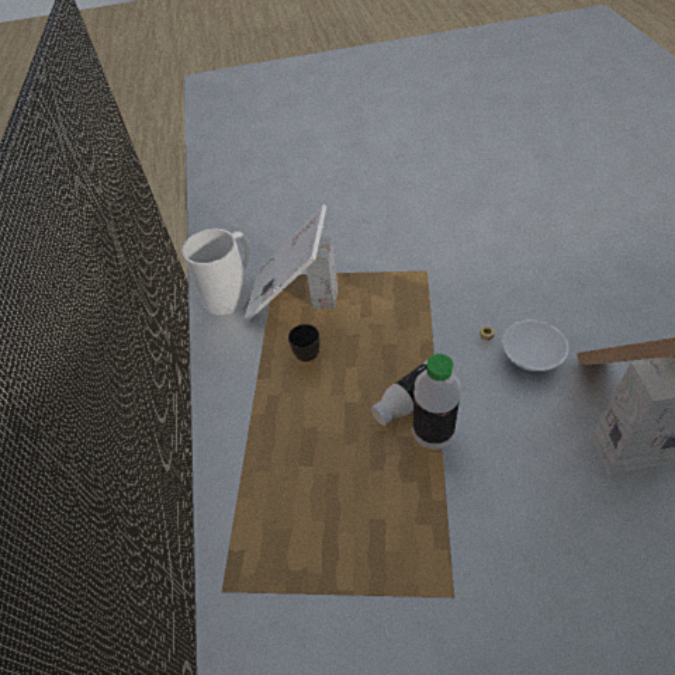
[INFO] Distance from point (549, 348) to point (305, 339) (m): 0.364
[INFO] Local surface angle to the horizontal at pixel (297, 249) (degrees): 48
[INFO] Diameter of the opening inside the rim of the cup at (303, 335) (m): 0.044
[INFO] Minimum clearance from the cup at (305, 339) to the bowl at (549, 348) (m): 0.266
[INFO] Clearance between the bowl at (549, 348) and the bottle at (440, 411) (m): 0.125
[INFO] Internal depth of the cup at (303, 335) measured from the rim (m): 0.037
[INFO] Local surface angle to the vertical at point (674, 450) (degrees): 0
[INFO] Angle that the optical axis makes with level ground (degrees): 50
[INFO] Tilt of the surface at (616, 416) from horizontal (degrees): 90
